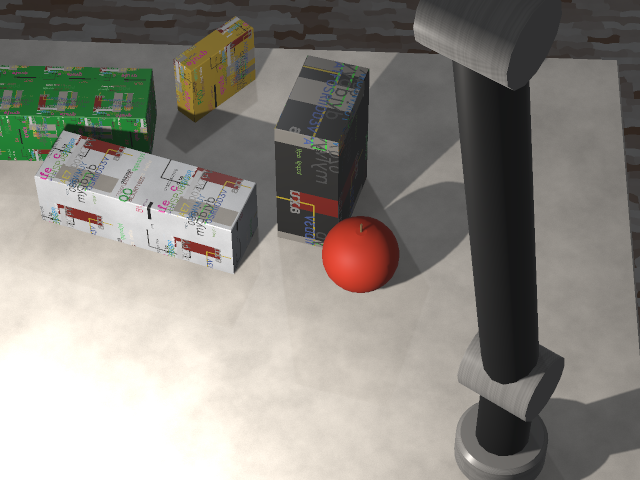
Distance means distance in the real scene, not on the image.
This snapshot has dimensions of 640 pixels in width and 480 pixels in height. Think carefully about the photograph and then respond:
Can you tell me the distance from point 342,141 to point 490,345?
31.5 cm

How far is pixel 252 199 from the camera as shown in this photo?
1765 millimetres

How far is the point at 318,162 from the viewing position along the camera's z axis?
5.572 ft

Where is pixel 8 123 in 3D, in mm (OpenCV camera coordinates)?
(-318, -119, 1828)

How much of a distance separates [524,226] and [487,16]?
0.254 metres

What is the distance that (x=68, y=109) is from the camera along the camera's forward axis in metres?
1.824

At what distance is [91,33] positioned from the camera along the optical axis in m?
3.058

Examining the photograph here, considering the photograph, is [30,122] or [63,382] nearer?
[63,382]

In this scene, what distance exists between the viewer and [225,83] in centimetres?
190.6

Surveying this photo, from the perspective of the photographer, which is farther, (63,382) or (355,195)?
(355,195)

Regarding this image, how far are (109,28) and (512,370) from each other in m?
1.732

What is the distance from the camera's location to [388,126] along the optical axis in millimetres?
1902

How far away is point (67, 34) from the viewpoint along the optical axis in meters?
3.056

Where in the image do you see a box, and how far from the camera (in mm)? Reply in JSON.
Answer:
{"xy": [321, 149], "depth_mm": 1683}

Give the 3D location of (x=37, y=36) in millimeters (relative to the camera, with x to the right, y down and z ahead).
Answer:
(-482, -347, 3053)

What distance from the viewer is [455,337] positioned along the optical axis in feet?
5.655

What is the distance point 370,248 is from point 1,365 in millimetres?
369

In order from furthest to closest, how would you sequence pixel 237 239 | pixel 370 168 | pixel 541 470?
pixel 370 168 → pixel 237 239 → pixel 541 470
